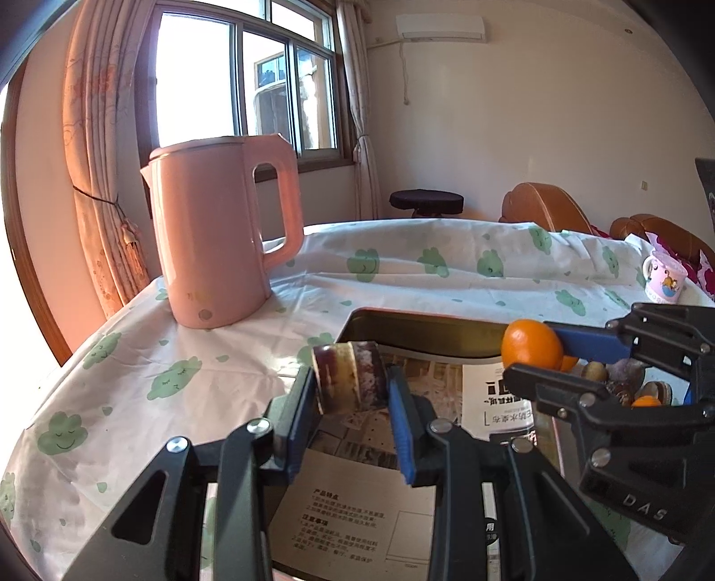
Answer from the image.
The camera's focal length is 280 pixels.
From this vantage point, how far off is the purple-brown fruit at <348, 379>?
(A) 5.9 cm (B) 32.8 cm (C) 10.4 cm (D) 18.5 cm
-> (C)
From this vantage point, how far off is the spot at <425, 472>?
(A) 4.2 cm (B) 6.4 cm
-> (B)
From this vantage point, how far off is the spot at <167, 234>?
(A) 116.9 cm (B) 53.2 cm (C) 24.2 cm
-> (C)
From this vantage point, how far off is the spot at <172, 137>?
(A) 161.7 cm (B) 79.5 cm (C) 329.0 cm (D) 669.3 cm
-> (B)
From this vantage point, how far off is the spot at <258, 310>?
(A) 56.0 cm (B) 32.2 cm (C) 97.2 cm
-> (B)
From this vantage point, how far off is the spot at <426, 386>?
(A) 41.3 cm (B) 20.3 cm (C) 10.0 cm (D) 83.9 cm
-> (B)
